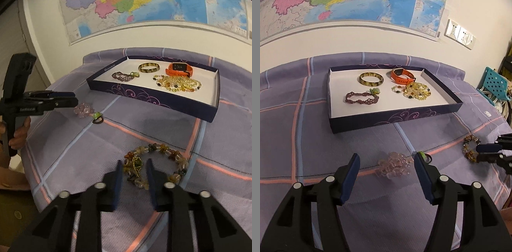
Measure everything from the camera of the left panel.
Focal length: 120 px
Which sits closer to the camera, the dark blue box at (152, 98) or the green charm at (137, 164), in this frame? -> The green charm
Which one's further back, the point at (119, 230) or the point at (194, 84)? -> The point at (194, 84)
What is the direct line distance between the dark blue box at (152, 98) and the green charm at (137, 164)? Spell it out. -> Twelve centimetres
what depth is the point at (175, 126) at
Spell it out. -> Sixteen centimetres
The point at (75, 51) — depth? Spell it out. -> Sixty-four centimetres
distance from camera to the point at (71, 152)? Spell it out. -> Seventeen centimetres
